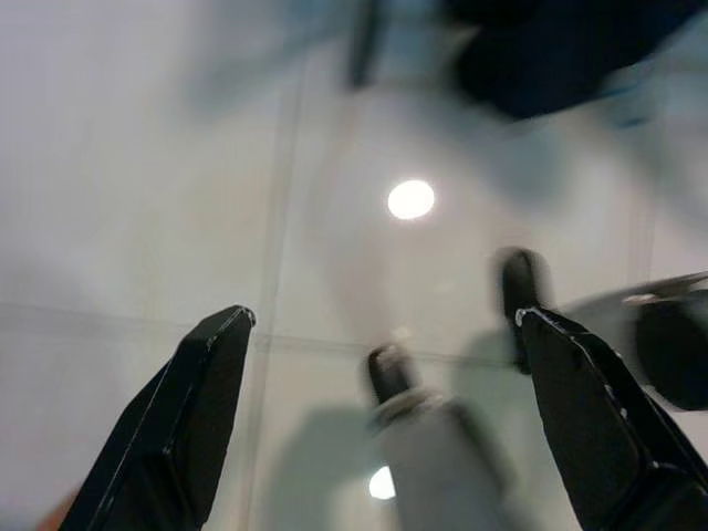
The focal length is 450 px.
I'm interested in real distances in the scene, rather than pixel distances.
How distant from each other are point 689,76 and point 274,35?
714 millimetres

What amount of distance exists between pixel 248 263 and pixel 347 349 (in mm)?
185

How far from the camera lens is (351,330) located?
640 mm

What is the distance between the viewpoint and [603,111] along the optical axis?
75.5cm

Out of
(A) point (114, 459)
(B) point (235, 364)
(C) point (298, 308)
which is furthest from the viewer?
(C) point (298, 308)

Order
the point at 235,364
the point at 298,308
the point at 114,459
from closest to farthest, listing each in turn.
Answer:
the point at 114,459
the point at 235,364
the point at 298,308

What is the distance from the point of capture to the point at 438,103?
2.404 ft

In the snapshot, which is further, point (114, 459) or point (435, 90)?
point (435, 90)

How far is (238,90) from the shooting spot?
0.705 meters

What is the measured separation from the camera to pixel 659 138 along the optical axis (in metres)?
0.761

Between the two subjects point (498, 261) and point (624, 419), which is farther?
point (498, 261)

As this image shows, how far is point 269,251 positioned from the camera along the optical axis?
644 millimetres

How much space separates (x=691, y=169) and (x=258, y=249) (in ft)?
2.393

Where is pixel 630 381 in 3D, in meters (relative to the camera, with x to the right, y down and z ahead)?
(0.047, 0.020, 0.078)

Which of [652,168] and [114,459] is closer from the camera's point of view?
[114,459]

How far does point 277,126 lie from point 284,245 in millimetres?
186

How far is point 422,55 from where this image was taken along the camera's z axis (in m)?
0.745

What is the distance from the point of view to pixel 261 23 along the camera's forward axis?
29.07 inches

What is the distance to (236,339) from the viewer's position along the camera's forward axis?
101mm

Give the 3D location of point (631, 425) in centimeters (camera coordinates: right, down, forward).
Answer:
(4.3, 2.6, 7.1)

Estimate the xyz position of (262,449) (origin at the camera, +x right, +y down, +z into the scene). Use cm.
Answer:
(-13.0, 25.3, 61.3)

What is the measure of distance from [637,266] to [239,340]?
29.64 inches
